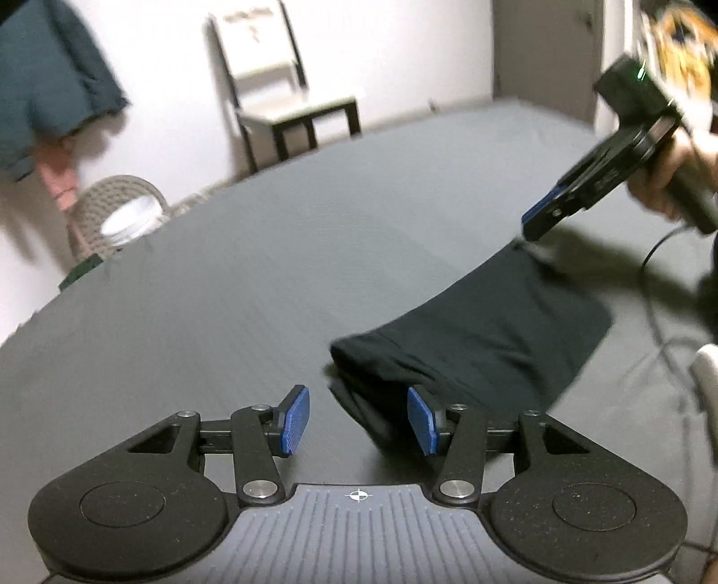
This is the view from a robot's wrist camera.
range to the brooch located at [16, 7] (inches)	Not visible
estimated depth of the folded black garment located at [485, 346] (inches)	9
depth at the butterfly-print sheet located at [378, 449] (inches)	Not in the image
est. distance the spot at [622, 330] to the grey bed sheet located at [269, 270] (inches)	12
